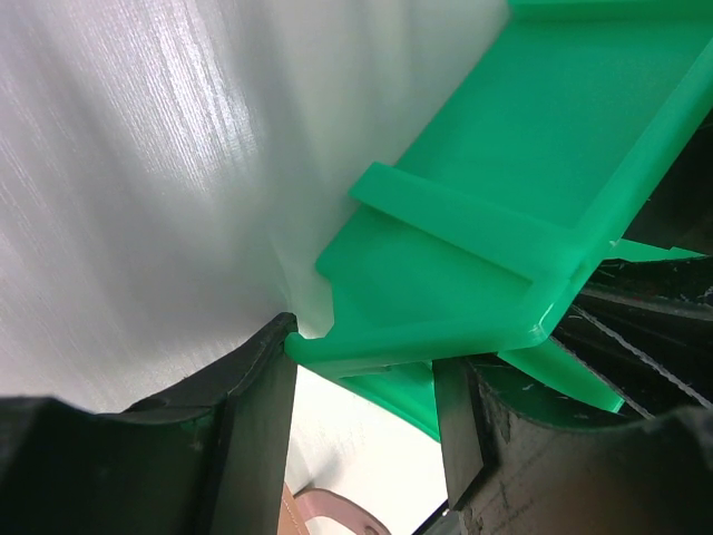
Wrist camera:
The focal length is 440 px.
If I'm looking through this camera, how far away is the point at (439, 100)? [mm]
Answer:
It's roughly 155 mm from the lens.
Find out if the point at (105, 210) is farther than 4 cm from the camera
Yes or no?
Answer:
yes
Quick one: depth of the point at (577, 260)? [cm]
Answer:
Its depth is about 9.4 cm.
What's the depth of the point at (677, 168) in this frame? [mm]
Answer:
Its depth is about 130 mm.
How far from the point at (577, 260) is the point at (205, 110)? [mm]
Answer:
Straight line: 94 mm.
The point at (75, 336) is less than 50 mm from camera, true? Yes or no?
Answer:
no
